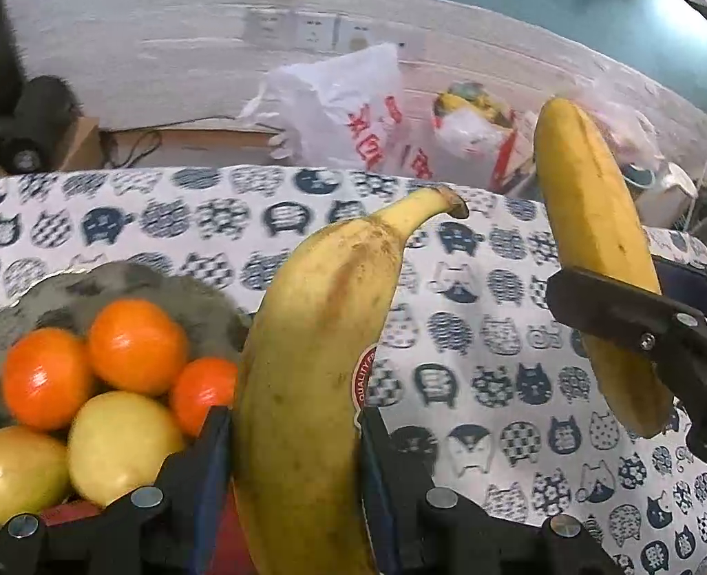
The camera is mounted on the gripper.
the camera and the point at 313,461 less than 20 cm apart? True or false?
true

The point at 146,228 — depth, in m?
approx. 0.307 m

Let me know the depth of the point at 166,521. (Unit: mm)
approx. 68 mm

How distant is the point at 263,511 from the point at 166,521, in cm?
approx. 3.1 cm

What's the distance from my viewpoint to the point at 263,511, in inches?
approx. 3.7 in

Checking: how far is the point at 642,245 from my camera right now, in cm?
approx. 11.6 cm

